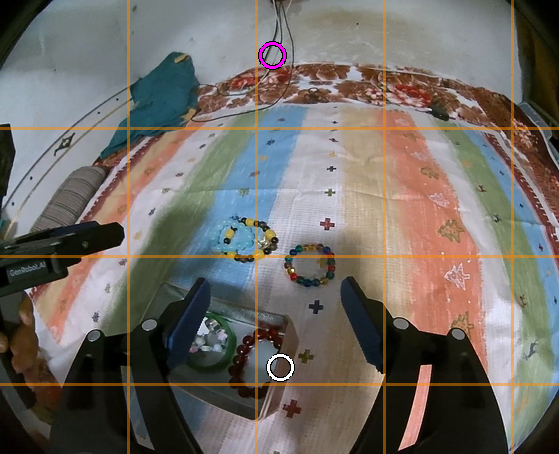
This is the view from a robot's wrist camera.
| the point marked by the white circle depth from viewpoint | 13.4 centimeters |
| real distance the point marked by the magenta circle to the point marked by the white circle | 104.8 centimeters |
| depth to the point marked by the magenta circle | 72.1 centimeters |
